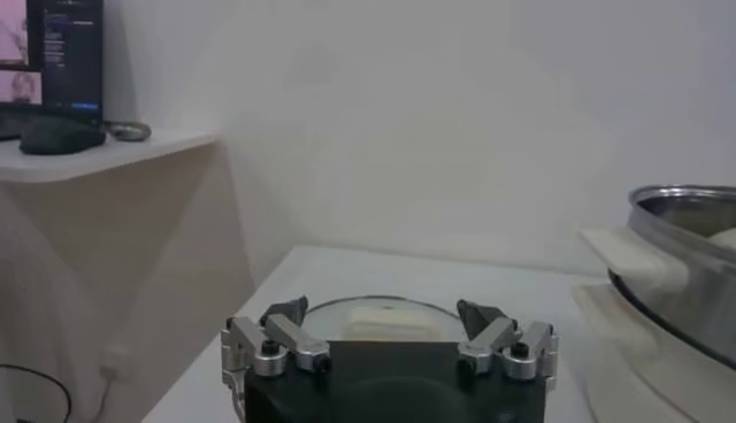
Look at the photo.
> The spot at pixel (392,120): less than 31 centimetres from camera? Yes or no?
no
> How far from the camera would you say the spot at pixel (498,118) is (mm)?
Maybe 623 millimetres.
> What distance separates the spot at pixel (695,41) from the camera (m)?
Maybe 0.545 metres.
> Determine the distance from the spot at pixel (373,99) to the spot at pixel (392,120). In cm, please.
Close to 4.8 centimetres.
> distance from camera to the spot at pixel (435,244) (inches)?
27.6 inches, roughly.
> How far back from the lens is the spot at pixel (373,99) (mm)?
About 648 millimetres from the camera.
